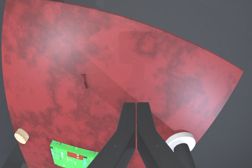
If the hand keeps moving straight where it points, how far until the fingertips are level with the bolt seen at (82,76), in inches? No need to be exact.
approx. 7 inches
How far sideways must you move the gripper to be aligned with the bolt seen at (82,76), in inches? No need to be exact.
4 inches left
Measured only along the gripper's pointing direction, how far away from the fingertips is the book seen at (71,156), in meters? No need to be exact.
approx. 0.15 meters
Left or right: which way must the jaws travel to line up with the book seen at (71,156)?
left
